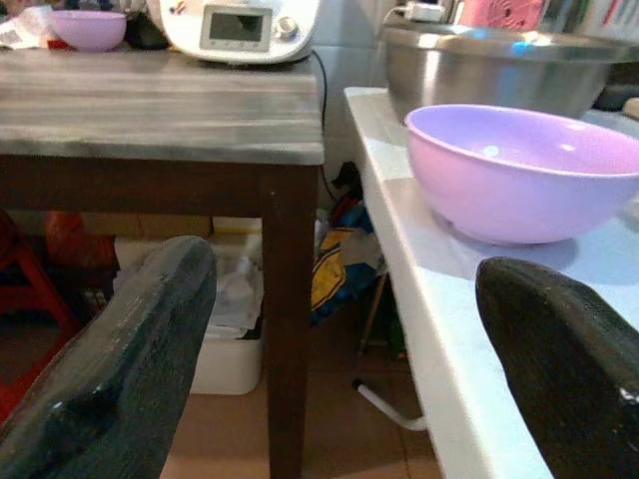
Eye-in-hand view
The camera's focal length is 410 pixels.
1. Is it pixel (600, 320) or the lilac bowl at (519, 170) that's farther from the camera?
The lilac bowl at (519, 170) is the more distant one.
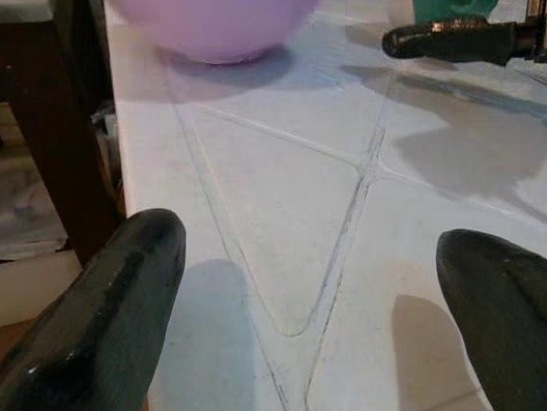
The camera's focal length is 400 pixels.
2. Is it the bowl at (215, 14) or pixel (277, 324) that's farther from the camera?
The bowl at (215, 14) is the more distant one.
